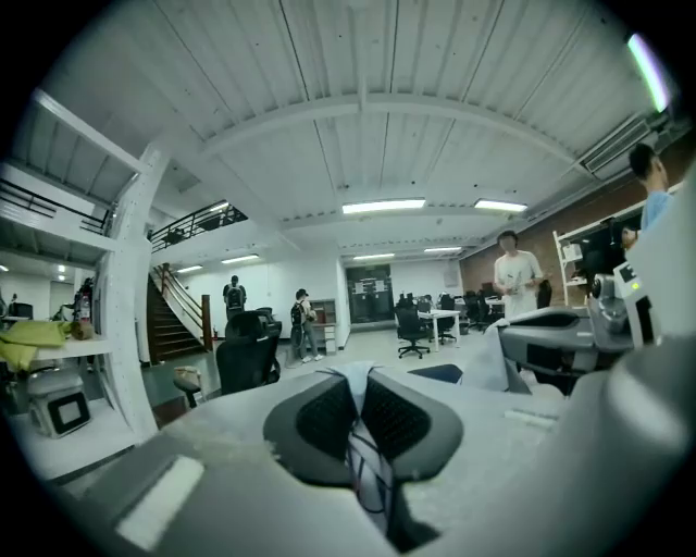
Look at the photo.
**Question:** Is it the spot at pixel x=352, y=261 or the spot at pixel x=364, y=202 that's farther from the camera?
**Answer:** The spot at pixel x=352, y=261.

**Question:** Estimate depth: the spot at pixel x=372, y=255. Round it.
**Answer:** Approximately 4.6 metres.

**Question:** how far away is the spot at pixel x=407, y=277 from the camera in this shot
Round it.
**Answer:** Approximately 4.7 metres.

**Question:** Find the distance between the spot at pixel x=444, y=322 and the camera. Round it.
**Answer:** Approximately 3.6 metres.

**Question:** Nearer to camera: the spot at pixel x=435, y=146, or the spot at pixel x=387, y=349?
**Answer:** The spot at pixel x=435, y=146.

